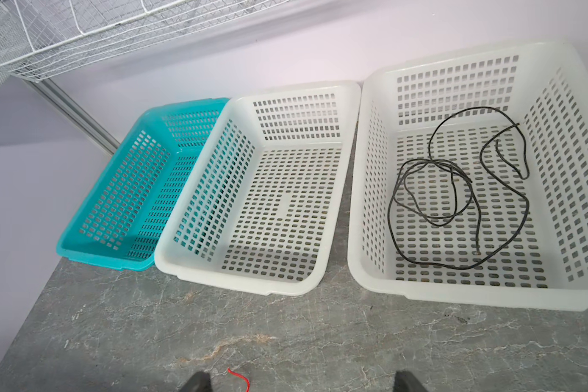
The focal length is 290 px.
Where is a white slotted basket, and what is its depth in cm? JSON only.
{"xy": [586, 256], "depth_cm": 29.9}
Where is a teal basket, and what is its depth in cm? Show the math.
Position in the image: (115, 229)
Opposite edges: (99, 266), (174, 104)
Apparent span = √((174 − 99)² + (266 − 104)²) = 179 px
Physical span ≈ 35.7 cm
Depth = focal length × physical span ÷ apparent span = 290 × 35.7 ÷ 179 = 57.8 cm
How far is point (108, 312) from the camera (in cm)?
54.5
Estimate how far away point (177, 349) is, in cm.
45.8
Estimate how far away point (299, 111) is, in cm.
53.2
